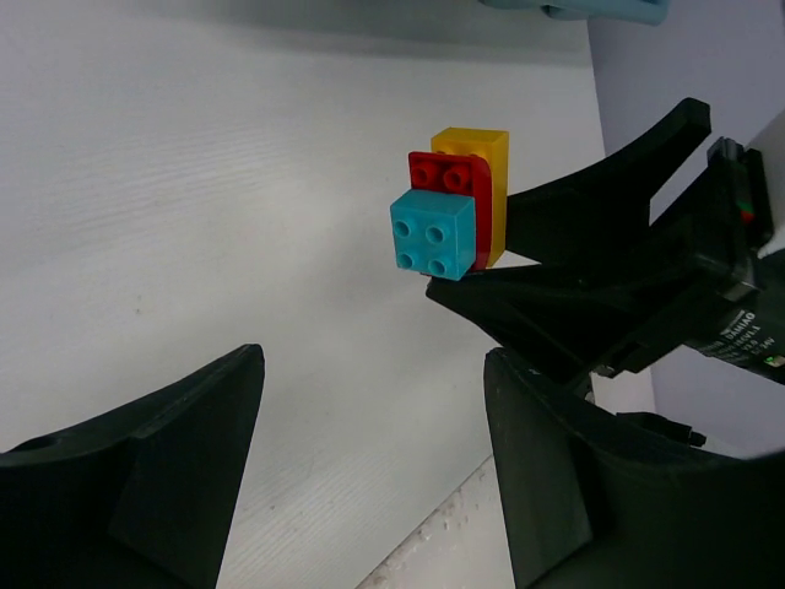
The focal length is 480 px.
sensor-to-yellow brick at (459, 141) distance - 8.0 inches
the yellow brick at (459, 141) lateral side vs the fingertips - right
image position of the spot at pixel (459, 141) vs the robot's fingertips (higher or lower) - higher
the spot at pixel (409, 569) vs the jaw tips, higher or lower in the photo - lower
